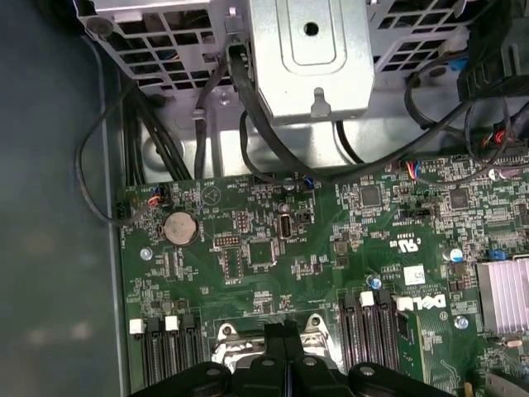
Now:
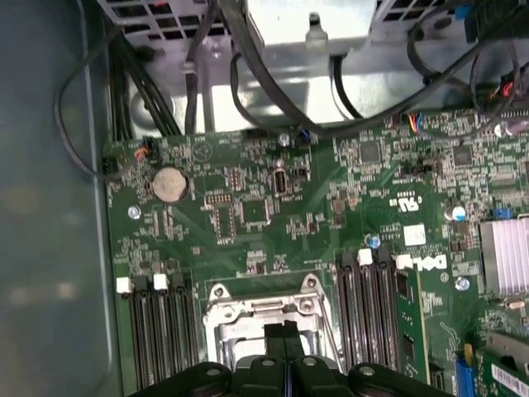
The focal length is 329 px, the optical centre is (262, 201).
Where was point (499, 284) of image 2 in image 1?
[496, 323]
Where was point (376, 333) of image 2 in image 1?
hidden
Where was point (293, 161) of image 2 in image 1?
[298, 205]
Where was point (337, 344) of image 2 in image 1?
hidden
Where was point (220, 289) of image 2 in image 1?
[228, 328]
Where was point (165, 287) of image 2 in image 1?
[176, 328]
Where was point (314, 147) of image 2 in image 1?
[317, 191]
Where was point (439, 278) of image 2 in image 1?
[438, 316]
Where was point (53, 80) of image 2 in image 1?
[74, 136]
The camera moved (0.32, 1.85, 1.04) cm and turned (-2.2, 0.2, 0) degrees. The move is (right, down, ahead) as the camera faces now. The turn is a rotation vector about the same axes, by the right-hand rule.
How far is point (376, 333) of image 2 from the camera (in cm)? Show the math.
Same point in image 1: hidden, so can't triangulate
Depth ≈ 19.4 cm
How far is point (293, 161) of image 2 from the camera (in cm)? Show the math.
Same point in image 1: (298, 205)
Lens distortion: small
Without the rotation = (298, 205) rotated by (2.2, -0.2, 0) degrees = (297, 192)
Shift in y = 192 - 161 = 31 px
Pixels from centre = 192 - 201 = -9 px
Depth = (focal length × move down - pixels from centre × move ahead) / shift = (329 × 1.85 - (-9) × 1.04) / 31 = (608.65 - (-9.36)) / 31 = 618.01 / 31 = 19.9 cm
